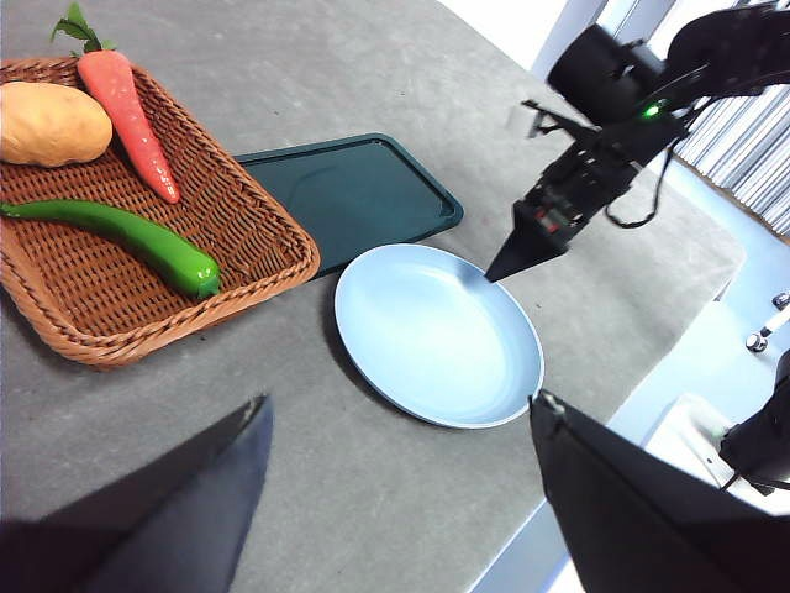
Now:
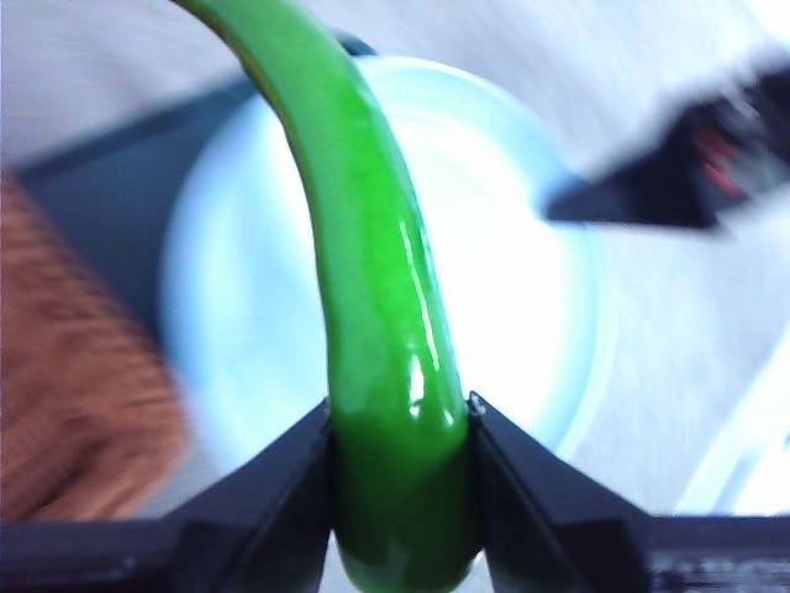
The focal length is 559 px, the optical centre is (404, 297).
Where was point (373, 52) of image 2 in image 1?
[400, 147]
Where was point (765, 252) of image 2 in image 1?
[664, 284]
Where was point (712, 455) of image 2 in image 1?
[643, 383]
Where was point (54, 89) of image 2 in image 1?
[221, 136]
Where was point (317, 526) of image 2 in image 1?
on the gripper
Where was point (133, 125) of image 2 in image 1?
[266, 157]
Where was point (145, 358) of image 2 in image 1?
[298, 226]
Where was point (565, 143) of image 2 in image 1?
hidden
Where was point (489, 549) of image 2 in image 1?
on the gripper
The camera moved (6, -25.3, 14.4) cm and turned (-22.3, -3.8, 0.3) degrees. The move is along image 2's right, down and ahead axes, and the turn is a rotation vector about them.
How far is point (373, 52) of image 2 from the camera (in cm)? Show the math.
Same point in image 1: (400, 147)
Lens distortion: small
With the camera's turn undone = (400, 147) rotated by (22.3, 3.8, -0.3) degrees = (439, -130)
Disparity in y = -130 - 52 = -182 px
Pixels from centre = -130 - 297 = -427 px
Depth = (focal length * move down - pixels from centre * move ahead) / disparity = (559 * (-25.3) - (-427) * 14.4) / (-182) = (-14142.7 - (-6148.8)) / (-182) = -7993.9 / (-182) = 43.9 cm
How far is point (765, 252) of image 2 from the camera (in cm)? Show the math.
Same point in image 1: (664, 284)
Lens distortion: small
With the camera's turn undone = (664, 284) rotated by (22.3, 3.8, -0.3) degrees = (738, 46)
Disparity in y = 46 - 252 = -206 px
Pixels from centre = 46 - 297 = -251 px
Depth = (focal length * move down - pixels from centre * move ahead) / disparity = (559 * (-25.3) - (-251) * 14.4) / (-206) = (-14142.7 - (-3614.4)) / (-206) = -10528.3 / (-206) = 51.1 cm
